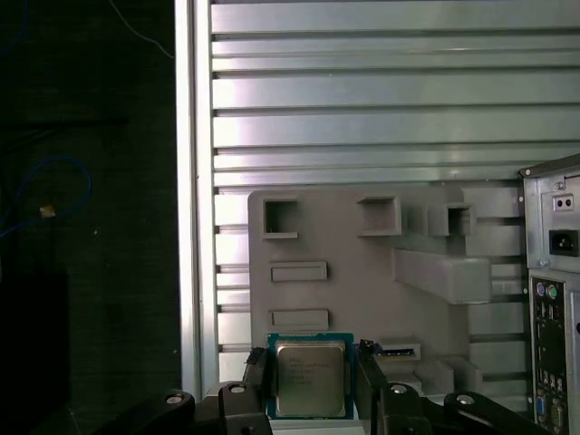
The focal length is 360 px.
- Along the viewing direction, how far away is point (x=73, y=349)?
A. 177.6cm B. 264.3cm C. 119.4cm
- C. 119.4cm
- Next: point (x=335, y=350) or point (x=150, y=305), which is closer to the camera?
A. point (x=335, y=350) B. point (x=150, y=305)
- A. point (x=335, y=350)
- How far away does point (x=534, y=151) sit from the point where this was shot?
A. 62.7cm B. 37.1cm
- B. 37.1cm
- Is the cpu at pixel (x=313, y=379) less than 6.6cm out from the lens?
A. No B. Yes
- A. No
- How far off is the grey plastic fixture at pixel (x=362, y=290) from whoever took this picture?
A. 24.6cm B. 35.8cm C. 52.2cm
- B. 35.8cm
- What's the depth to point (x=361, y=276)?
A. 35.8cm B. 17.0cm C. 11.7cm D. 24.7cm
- A. 35.8cm
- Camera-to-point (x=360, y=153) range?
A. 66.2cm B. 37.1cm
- B. 37.1cm
